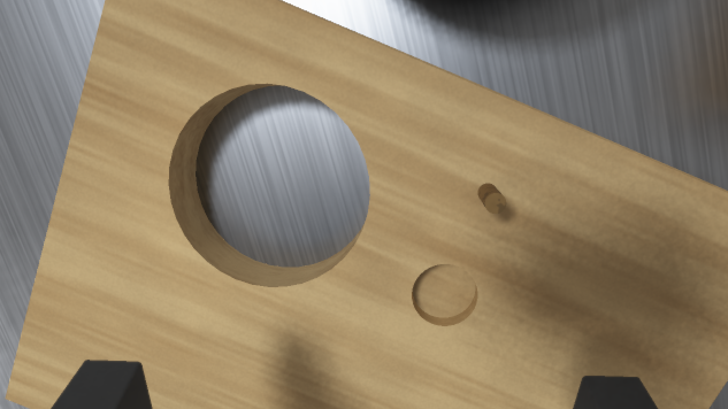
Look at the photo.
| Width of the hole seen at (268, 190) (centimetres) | 5.4 |
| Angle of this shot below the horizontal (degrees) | 79 |
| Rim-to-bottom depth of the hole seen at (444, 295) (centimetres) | 0.6 |
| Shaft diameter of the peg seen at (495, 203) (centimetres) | 0.5 |
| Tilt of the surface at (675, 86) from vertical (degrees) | 90 |
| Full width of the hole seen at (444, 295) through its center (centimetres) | 1.8 |
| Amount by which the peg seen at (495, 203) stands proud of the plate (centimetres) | 1.6 |
